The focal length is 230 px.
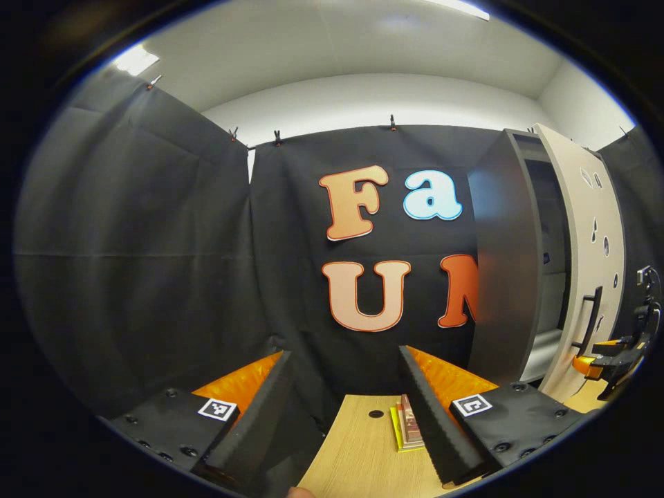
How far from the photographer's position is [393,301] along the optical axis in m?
0.772

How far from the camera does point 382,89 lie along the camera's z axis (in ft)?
4.424

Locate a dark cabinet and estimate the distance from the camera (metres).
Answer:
(502, 277), 0.419 metres

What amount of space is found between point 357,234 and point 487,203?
481 millimetres

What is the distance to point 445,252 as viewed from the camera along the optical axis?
0.723m

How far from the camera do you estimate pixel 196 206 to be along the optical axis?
598 millimetres

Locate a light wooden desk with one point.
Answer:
(357, 456)

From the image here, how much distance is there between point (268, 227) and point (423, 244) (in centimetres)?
61.6

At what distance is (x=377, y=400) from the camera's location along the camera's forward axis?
70.6 centimetres

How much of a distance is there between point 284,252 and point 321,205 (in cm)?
26.7

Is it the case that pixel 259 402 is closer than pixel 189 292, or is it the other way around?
pixel 259 402

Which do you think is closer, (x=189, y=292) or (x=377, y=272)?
(x=189, y=292)

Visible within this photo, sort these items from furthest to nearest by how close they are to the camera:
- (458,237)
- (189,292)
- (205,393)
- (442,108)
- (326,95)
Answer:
(326,95) > (442,108) > (458,237) > (189,292) > (205,393)

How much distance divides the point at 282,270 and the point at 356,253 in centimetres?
30.7

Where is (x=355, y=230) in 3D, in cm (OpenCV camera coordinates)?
(9.0, -7.9, 83.1)

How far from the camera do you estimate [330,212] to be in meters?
0.863

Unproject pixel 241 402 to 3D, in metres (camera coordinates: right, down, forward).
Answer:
(-0.047, 0.086, 0.078)

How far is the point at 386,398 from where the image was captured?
711 mm

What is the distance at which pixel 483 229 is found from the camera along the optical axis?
53.5cm
